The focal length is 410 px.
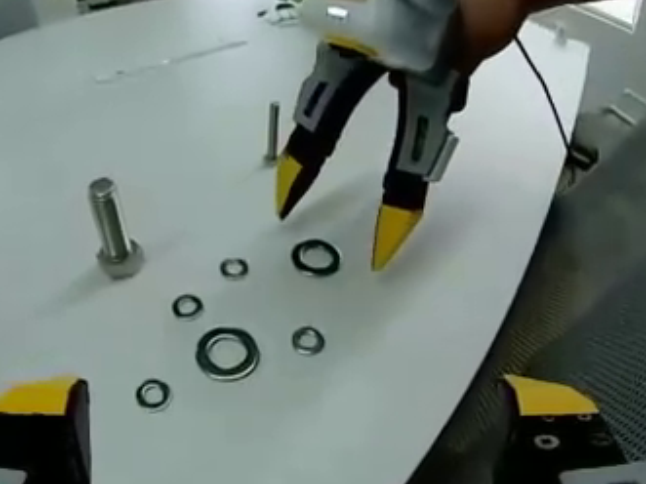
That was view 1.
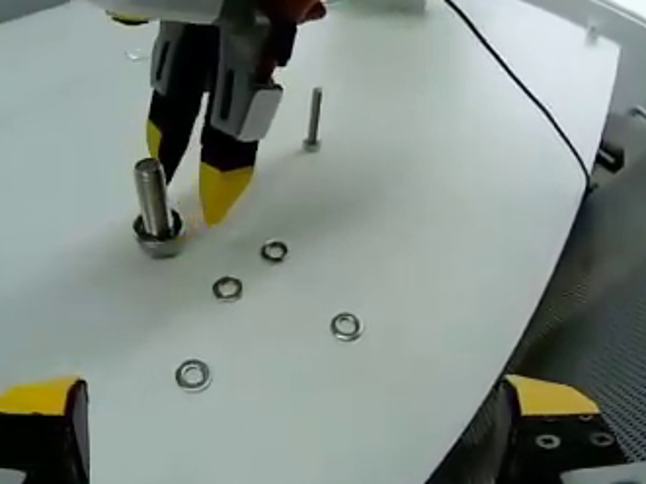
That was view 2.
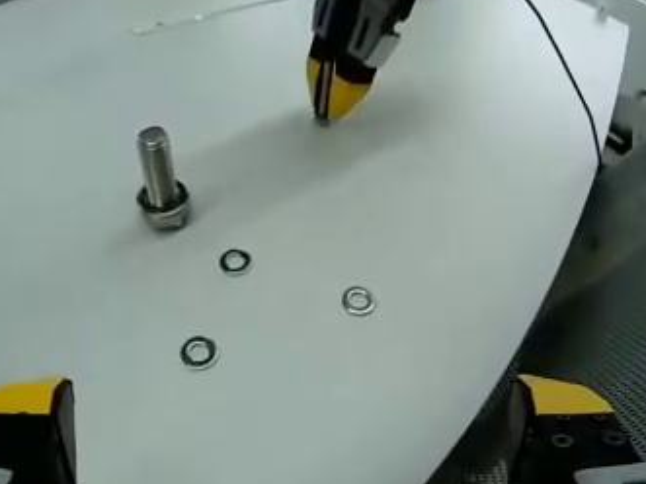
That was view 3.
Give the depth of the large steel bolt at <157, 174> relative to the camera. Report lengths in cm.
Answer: 23.2 cm
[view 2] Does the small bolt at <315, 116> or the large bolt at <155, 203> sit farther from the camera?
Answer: The small bolt
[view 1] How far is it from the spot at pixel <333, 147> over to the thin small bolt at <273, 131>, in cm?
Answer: 10.9 cm
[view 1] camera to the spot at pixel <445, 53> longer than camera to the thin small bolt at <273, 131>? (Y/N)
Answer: N
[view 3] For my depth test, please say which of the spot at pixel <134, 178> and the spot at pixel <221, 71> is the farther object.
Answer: The spot at pixel <221, 71>
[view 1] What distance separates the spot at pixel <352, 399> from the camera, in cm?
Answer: 22.0 cm
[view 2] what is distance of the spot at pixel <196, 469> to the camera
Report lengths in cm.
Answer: 17.5 cm
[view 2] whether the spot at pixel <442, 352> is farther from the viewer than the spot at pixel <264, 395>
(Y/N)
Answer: Y
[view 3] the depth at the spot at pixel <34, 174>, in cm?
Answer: 27.8 cm
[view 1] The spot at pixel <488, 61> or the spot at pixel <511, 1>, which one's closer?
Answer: The spot at pixel <511, 1>
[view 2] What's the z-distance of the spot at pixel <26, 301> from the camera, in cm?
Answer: 21.9 cm
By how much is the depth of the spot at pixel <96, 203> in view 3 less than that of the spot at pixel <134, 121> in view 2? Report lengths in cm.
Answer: 12.2 cm
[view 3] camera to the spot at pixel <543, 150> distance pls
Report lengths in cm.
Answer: 39.5 cm
